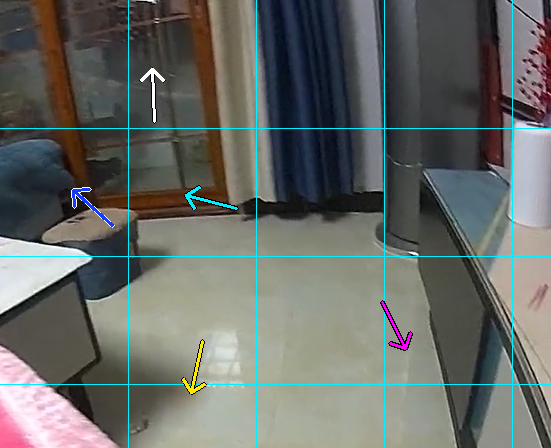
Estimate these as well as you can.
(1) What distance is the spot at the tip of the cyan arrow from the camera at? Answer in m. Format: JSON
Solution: {"result_m": 2.46}
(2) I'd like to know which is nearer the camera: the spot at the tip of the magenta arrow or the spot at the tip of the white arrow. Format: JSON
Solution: {"result": "spot at the tip of the magenta arrow"}
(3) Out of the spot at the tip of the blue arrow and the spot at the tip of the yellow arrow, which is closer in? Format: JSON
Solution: {"result": "spot at the tip of the yellow arrow"}
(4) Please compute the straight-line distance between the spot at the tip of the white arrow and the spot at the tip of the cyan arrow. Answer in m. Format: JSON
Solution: {"result_m": 0.66}
